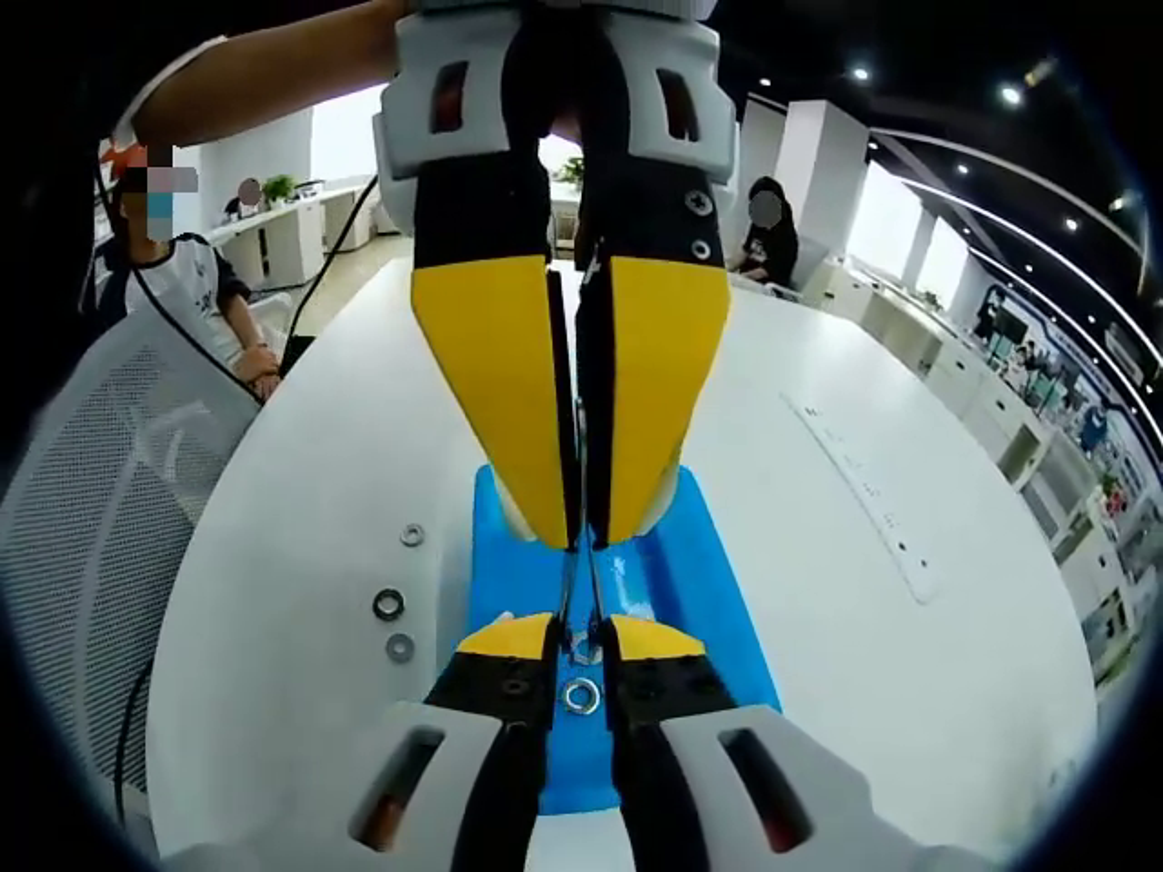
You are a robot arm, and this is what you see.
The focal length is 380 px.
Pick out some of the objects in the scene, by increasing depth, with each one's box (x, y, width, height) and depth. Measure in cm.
1. silver metal nut: [562, 678, 39, 38], 15.7 cm
2. black metal ring: [373, 589, 32, 32], 17.8 cm
3. white cabinet: [262, 202, 61, 85], 223.0 cm
4. green potted plant: [558, 156, 27, 33], 258.1 cm
5. white cabinet: [323, 191, 50, 62], 271.5 cm
6. white cabinet: [801, 263, 73, 60], 277.3 cm

